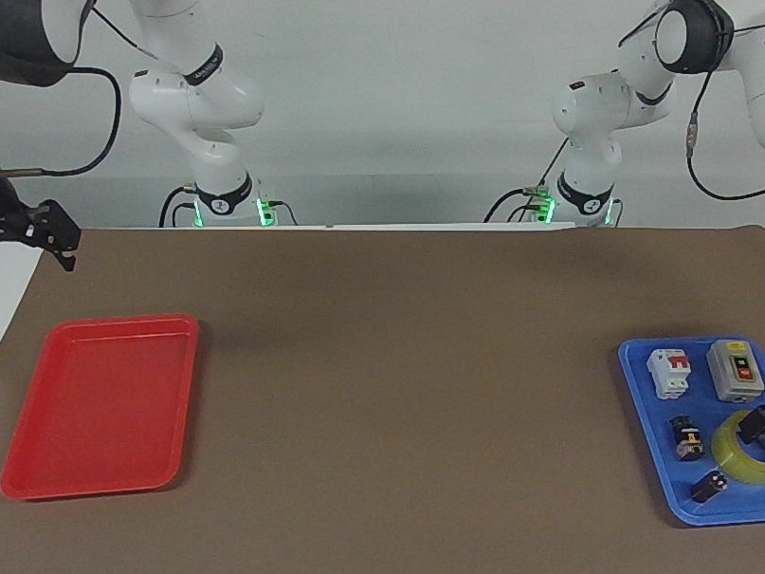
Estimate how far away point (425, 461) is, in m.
0.938
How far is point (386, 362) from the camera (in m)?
1.048
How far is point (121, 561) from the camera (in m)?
0.839
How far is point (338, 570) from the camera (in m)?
0.837
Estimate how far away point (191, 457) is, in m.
0.931
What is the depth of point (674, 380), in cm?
97.5
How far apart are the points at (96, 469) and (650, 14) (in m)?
1.143
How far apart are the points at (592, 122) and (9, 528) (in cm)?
120.3
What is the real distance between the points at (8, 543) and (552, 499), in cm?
80.9
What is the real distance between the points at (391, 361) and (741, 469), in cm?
59.4
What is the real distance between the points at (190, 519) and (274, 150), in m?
1.269
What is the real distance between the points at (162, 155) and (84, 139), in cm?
22.0
